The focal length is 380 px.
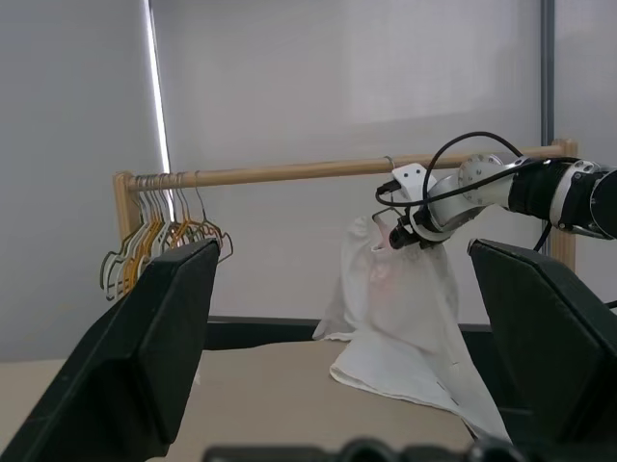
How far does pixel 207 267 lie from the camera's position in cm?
9.3

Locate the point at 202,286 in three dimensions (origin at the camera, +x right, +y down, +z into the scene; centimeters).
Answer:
(-2.5, 1.3, 8.8)

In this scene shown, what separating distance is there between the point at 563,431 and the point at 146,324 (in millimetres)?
76

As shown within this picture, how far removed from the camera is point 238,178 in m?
0.70

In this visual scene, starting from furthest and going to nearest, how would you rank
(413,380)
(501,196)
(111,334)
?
(413,380) > (501,196) > (111,334)

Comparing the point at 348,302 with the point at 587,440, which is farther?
the point at 348,302

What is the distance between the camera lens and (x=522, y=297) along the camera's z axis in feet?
0.27

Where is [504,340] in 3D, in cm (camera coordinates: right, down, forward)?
(4.6, 2.5, 8.9)

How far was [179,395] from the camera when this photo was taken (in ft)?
0.24

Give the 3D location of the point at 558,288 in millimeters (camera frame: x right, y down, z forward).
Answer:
(47, 11, 71)

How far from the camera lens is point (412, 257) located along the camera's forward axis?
0.59m

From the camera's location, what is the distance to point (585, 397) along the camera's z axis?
0.206 ft

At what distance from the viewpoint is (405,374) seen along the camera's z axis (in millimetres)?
561

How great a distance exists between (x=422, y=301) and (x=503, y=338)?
0.52m

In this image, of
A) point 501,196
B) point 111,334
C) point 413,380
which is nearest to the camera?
point 111,334

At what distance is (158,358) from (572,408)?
0.07m

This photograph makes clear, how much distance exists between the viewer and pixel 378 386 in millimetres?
540

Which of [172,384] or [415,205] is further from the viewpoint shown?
[415,205]

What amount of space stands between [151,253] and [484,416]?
0.55 meters

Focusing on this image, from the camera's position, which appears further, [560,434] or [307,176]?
[307,176]

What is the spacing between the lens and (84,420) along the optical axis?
5.7 centimetres

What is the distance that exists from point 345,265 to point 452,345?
22.5 cm

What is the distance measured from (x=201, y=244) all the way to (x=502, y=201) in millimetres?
378
